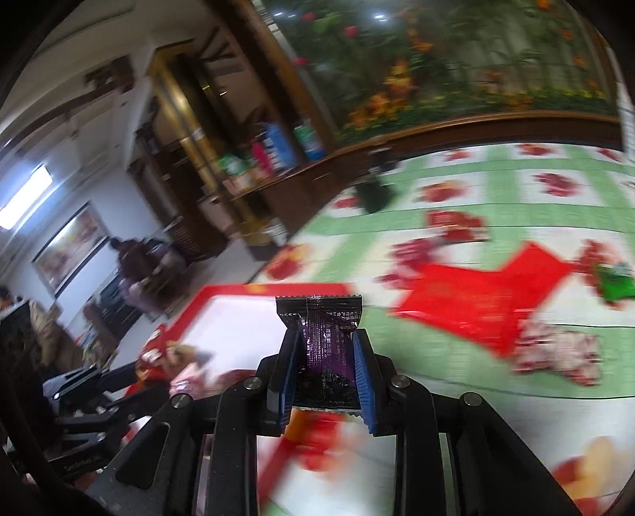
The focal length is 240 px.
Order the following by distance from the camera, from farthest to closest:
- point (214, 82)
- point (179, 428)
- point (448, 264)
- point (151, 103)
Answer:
point (151, 103) → point (214, 82) → point (448, 264) → point (179, 428)

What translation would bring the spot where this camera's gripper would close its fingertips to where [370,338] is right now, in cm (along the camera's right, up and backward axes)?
(3.9, -2.0, -7.5)

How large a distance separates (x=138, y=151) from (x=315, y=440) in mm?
4707

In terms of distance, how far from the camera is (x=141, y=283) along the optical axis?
2.33m

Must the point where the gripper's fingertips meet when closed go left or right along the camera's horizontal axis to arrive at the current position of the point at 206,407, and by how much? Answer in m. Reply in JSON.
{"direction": "left", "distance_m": 0.042}

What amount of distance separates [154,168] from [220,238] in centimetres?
159.2

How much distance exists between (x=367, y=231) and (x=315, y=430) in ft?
0.91

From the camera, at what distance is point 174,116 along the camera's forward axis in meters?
1.64

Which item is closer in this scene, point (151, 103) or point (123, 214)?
point (151, 103)

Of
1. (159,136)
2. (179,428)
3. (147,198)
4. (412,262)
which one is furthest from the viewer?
(147,198)

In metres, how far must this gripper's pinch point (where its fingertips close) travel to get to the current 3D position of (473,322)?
0.10

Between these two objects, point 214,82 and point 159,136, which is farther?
point 159,136

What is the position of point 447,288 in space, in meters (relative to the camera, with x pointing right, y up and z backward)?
(0.097, -0.012, -0.174)

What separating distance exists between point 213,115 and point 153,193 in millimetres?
2956

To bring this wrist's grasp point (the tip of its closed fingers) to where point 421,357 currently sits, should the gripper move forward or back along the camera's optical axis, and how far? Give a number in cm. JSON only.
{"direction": "forward", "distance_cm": 3.6}

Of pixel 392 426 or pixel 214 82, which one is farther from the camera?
pixel 214 82

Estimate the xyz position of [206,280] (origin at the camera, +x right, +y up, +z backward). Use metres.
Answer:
(-1.508, -0.093, -2.874)

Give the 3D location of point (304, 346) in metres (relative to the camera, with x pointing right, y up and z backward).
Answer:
(-0.009, -0.036, -0.115)

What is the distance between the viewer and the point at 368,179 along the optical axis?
375 millimetres

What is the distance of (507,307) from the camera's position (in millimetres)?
129

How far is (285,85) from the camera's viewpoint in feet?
4.27

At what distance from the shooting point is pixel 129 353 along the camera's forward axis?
2.33 meters

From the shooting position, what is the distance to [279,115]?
1325mm

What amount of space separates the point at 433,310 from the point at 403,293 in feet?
0.18

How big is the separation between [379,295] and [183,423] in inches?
8.37

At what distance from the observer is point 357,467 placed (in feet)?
0.39

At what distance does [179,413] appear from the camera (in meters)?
0.06
